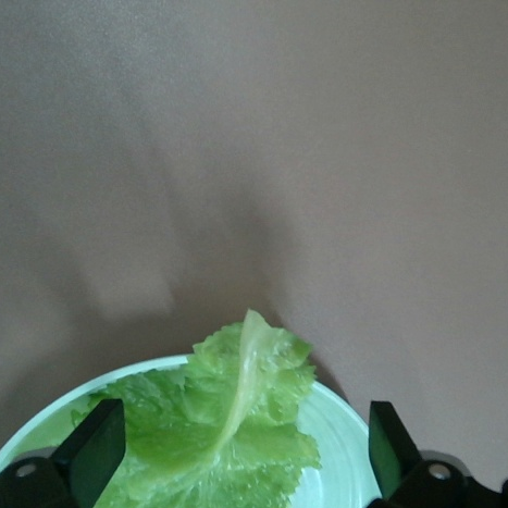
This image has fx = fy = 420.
To spot the plate located at [348, 436] near the end of an edge-to-edge sweep of the photo, should the sweep begin at the right or left edge?
A: right B: left
B
After turning this image 90 degrees to the right, is the plate located at [348, 436] in the top or bottom half?
A: bottom B: top
A
